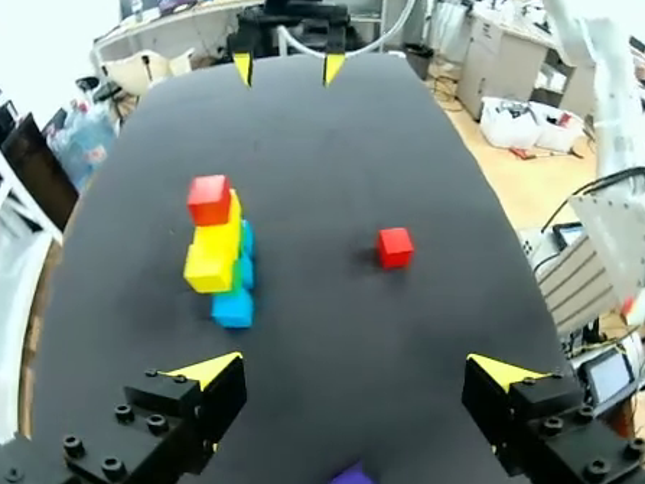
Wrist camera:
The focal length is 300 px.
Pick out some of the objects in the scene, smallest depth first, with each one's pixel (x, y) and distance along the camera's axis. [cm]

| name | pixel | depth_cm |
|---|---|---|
| yellow cube | [205, 272] | 21.8 |
| red cube | [208, 197] | 22.2 |
| yellow cube | [222, 242] | 23.4 |
| blue cube | [234, 308] | 26.1 |
| blue cube | [246, 268] | 29.4 |
| red cube | [396, 247] | 31.2 |
| blue cube | [247, 233] | 31.3 |
| grey cabinet | [499, 62] | 151.1 |
| white plastic box | [499, 129] | 168.3 |
| white plastic box | [551, 137] | 175.1 |
| black trash bin | [419, 57] | 205.8 |

